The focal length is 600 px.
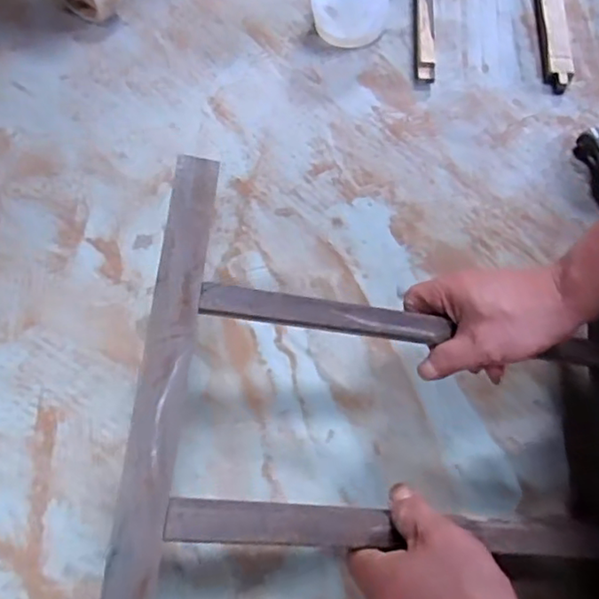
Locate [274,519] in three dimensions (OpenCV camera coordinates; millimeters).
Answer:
(-15, 135, 412)

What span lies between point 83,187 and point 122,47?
8.50 inches

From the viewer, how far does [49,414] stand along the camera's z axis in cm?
60.3

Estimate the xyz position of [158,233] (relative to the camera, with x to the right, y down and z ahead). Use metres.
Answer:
(-0.153, -0.075, 0.659)

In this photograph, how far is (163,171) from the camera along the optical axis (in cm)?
68.4

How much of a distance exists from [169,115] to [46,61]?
0.20 m

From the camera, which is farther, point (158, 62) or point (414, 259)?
point (158, 62)

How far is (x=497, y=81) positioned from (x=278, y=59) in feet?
0.92

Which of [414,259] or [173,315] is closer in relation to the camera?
[173,315]

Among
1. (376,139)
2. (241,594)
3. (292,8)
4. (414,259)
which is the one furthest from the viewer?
(292,8)

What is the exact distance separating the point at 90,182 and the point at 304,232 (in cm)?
25.8

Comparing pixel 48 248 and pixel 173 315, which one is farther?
pixel 48 248

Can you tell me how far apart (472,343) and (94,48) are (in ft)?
2.08

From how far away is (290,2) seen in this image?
757 millimetres

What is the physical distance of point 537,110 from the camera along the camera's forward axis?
2.210 feet

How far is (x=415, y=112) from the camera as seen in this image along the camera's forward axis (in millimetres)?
689

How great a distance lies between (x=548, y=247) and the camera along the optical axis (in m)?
0.61

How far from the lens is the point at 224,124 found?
2.311 ft

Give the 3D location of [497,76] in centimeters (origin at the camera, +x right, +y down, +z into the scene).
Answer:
(24.6, -27.7, 69.5)

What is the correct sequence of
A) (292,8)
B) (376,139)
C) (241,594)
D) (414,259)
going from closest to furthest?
(241,594)
(414,259)
(376,139)
(292,8)

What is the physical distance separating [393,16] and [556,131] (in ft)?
0.88

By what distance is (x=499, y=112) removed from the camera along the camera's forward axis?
26.57 inches

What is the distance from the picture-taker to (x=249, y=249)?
641mm
